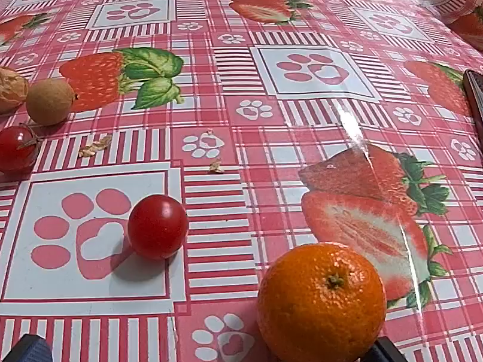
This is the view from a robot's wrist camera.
Query: I need to know which of the cherry tomato located at [158, 219] and the small brown round fruit located at [49, 100] is farther from the camera.
A. the small brown round fruit B. the cherry tomato
Result: A.
Query: From this photo, how wide is the cherry tomato located at [158, 219], in centimeters?
Result: 2.1 centimeters
Query: How far from the camera would you say the mandarin located at [321, 303] is?
A. 9.3 centimeters B. 6.4 centimeters C. 13.7 centimeters D. 20.1 centimeters
Result: A.
